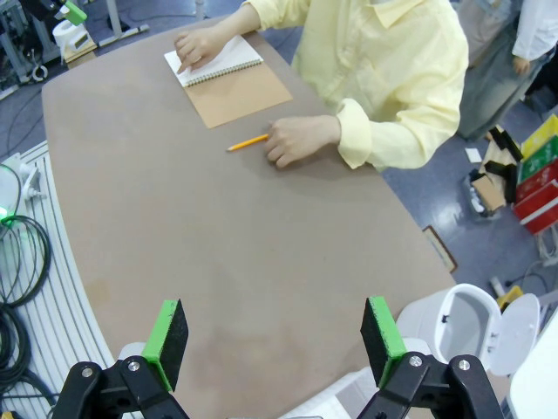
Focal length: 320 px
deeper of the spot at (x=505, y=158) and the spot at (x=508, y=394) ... spot at (x=505, y=158)
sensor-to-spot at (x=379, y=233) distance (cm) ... 57
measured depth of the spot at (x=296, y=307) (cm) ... 49
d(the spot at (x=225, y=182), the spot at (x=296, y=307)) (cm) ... 25
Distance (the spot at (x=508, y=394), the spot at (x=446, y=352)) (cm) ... 25
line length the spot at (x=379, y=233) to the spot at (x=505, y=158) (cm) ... 219
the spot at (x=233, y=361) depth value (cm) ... 45
